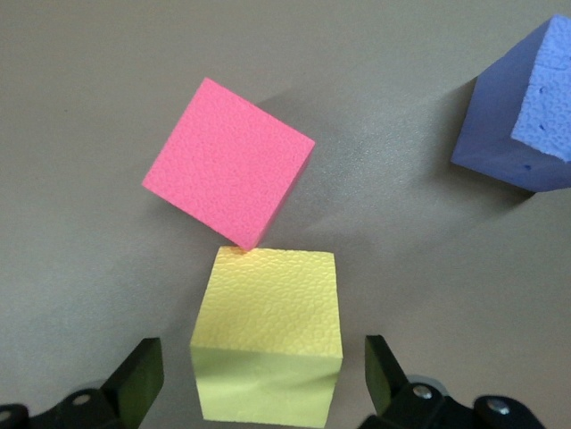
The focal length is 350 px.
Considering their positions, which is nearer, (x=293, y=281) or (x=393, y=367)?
(x=393, y=367)

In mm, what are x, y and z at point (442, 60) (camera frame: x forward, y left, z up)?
(218, -99, 99)

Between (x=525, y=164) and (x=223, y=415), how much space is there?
0.650 feet

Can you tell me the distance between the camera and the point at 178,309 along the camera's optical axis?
217 millimetres

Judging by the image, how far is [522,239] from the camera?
0.214 meters

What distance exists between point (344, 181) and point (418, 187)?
0.153 feet

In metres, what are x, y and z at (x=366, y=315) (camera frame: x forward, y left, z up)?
(0.215, -0.049, -0.062)

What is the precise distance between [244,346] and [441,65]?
204 millimetres

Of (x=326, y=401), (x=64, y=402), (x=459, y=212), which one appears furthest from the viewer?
(x=459, y=212)

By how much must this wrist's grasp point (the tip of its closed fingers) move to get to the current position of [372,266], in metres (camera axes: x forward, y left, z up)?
(0.052, -0.064, 0.028)

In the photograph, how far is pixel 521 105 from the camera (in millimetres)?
156

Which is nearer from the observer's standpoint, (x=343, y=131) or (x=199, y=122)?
(x=199, y=122)

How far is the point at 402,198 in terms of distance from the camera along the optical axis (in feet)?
0.710

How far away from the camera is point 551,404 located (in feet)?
0.690

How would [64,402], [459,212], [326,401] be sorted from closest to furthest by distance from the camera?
[64,402] → [326,401] → [459,212]

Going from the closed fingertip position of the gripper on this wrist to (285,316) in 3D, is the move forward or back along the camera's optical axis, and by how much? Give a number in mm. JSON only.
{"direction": "back", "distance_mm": 18}

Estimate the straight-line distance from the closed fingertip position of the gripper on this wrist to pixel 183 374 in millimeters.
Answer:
86

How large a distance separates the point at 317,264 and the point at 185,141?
8.7 centimetres

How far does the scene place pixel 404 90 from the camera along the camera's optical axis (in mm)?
218

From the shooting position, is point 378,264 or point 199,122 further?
point 378,264

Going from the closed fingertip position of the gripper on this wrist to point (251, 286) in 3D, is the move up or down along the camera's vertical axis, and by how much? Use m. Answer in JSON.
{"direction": "up", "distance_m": 0.027}

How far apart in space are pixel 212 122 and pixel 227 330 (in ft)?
0.305

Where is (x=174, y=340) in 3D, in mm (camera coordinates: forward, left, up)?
(217, 71, -78)

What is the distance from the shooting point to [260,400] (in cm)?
15.4

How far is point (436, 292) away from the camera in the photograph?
21.4cm

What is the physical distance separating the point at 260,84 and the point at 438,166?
0.125 metres

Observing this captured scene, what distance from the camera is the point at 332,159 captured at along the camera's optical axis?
218 millimetres
